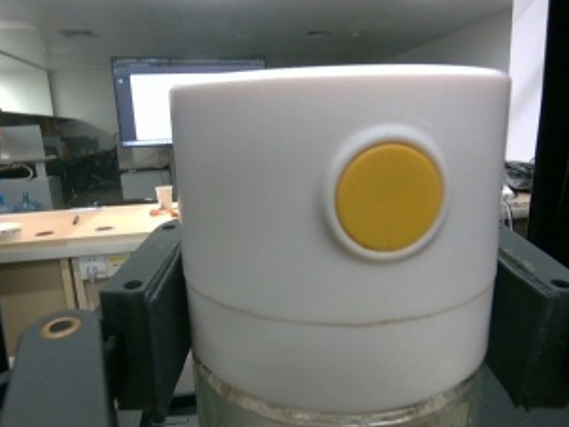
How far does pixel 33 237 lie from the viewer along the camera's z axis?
1345 millimetres

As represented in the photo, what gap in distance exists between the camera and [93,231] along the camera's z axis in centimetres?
137.6

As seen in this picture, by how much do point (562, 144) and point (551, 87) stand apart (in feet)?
0.509

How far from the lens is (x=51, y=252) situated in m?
1.285

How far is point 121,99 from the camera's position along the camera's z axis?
3555mm

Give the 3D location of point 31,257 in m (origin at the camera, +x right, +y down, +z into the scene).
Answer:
(-0.785, 0.138, 1.287)

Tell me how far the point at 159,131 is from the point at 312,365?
3.778 m

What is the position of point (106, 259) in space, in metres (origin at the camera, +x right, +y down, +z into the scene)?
(-0.556, 0.145, 1.298)

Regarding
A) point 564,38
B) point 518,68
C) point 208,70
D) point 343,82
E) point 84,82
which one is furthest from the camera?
point 84,82

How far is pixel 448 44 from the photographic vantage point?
4.467 meters

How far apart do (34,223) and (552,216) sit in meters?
1.731

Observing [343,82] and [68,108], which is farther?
[68,108]

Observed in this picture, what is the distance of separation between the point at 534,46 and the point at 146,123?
2.919 meters

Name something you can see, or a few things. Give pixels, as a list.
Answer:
- jar [339,240]
- round yellow button [388,193]

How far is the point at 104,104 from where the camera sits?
17.372ft

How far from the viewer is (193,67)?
11.751ft

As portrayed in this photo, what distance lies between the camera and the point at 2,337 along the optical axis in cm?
127.5
